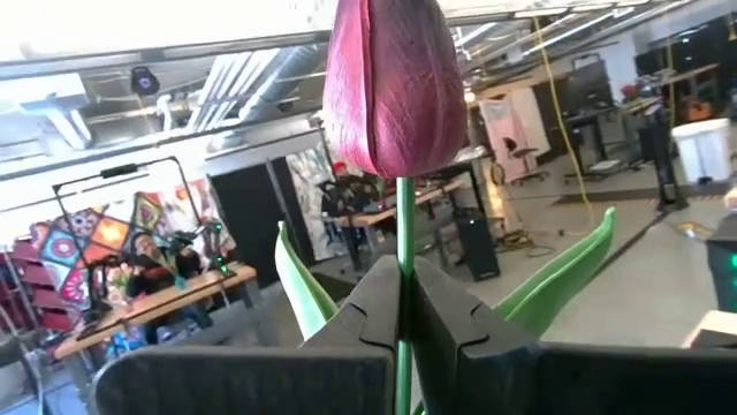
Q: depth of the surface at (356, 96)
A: 0.09 m
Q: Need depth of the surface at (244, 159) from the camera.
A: 5.06 m
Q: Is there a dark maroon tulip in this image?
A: yep
